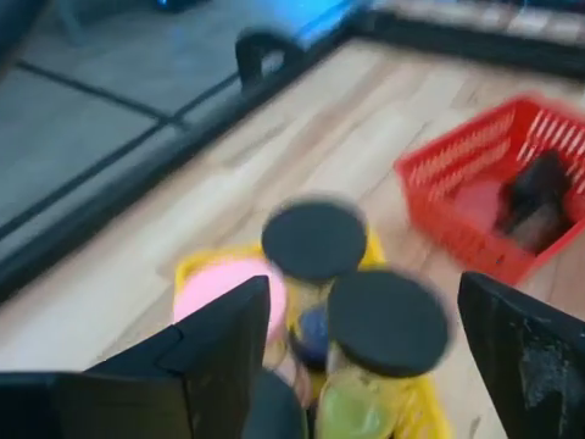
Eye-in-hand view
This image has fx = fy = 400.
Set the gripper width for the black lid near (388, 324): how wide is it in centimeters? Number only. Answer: 4.2
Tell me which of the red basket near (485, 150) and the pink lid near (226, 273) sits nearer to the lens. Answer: pink lid
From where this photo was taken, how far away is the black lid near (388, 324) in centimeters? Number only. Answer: 13.5
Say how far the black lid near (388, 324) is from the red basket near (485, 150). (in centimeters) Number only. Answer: 24.1
